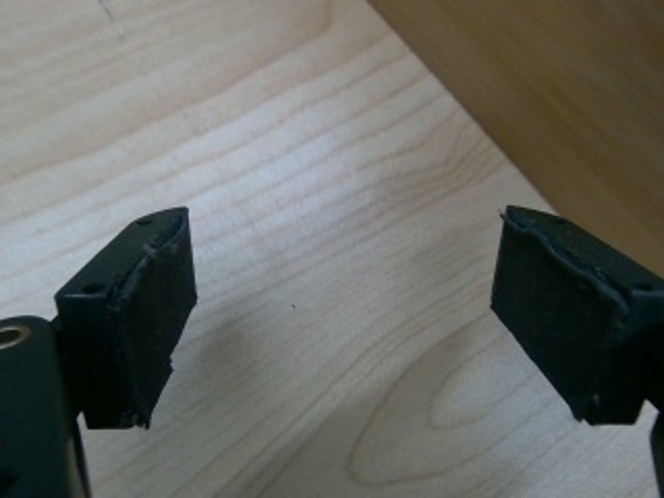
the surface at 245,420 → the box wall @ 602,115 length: 106 mm
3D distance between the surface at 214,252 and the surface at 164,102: 53 mm
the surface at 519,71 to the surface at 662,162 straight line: 40 mm
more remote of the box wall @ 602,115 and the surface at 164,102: the surface at 164,102
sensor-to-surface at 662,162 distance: 95 mm
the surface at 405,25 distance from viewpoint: 145 mm
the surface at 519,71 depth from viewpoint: 116 mm
